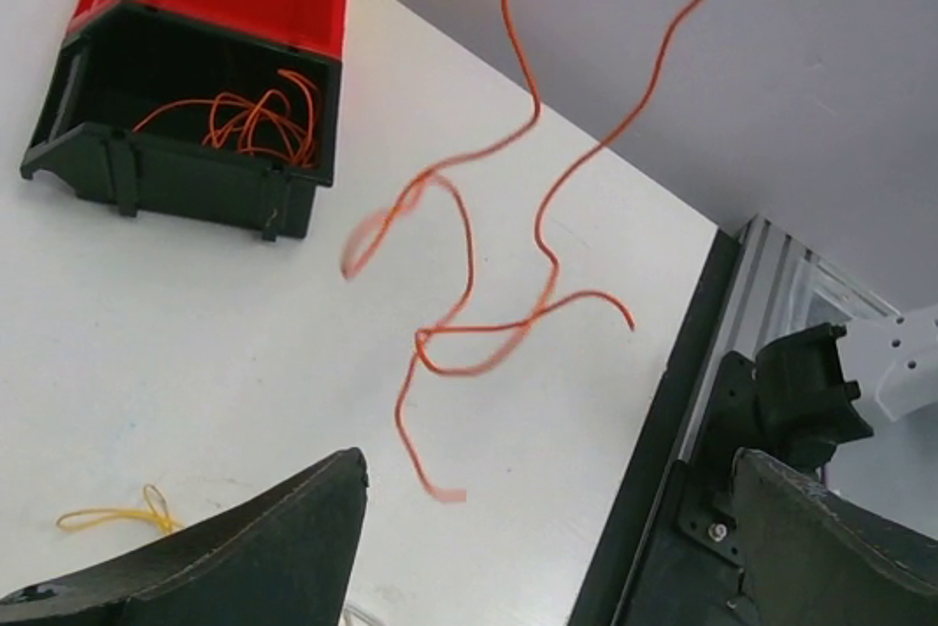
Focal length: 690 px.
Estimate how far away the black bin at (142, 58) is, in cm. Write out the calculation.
True size ≈ 18.6 cm
Edge pixels: (51, 87), (334, 166)
Apparent size = sqrt((334 - 51)^2 + (166 - 87)^2) = 294 px
Depth = focal length * true size / apparent size = 690 * 18.6 / 294 = 43.7 cm
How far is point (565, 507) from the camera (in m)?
0.506
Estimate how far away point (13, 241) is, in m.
0.420
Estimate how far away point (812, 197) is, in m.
0.730
